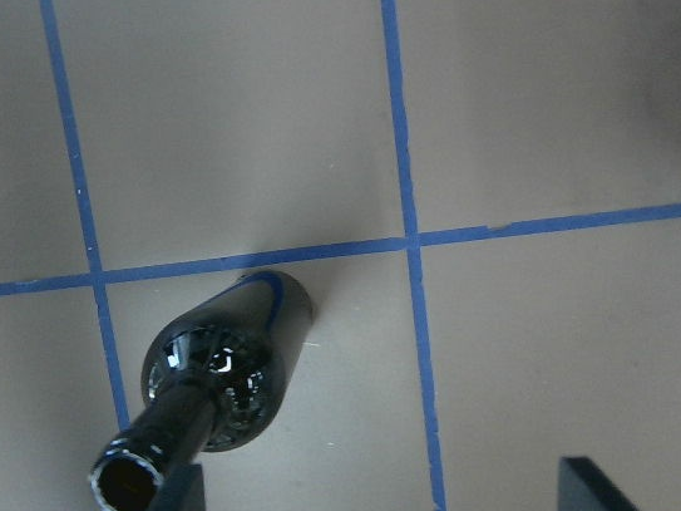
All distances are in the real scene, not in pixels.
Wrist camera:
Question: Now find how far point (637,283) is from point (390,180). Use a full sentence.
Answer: Taking depth into account, point (390,180) and point (637,283) are 19.2 centimetres apart.

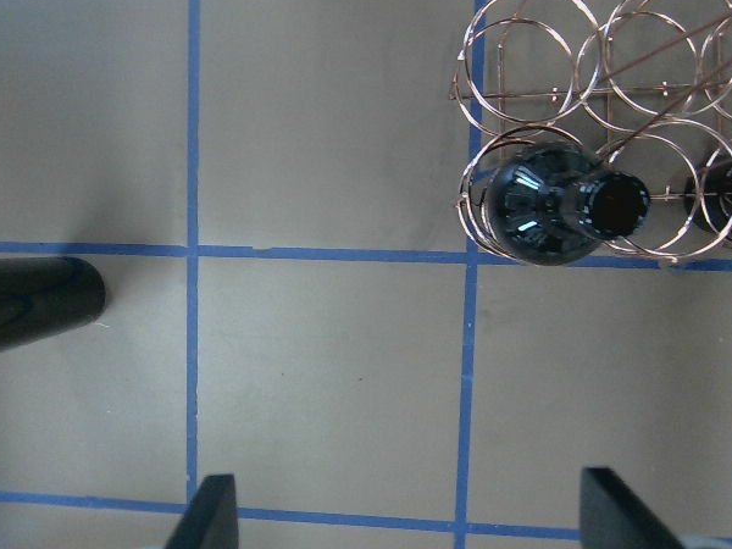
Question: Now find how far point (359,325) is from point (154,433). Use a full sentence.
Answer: Taking depth into account, point (154,433) and point (359,325) are 21.5 centimetres apart.

